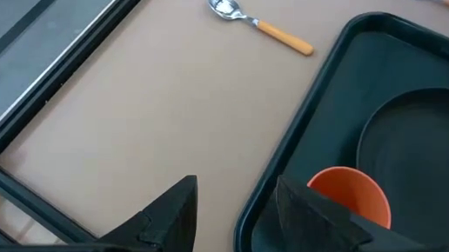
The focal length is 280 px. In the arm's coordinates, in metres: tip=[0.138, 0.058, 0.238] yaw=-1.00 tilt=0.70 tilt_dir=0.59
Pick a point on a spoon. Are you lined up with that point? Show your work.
Spoon: pixel (224, 4)
Going straight down, the gripper lands at: (224, 224)
Error right in the image ≈ 0.005 m
Error up in the image ≈ 0.339 m
Image right, in the arm's axes = (cos(yaw), sin(yaw)) = (cos(-1.00), sin(-1.00)) = (0.540, -0.841)
Image up, in the arm's axes = (-sin(yaw), cos(yaw)) = (0.841, 0.540)
Move = error right × image right + error up × image up = 0.005 × (0.540, -0.841) + 0.339 × (0.841, 0.540) = (0.288, 0.179) m
Goal = tip + move = (0.138, 0.058) + (0.288, 0.179) = (0.426, 0.237) m
Length of the move = √(0.288² + 0.179²) = 0.339 m
Lined up (within 0.02 m)? 0.339 ≥ 0.02, so no
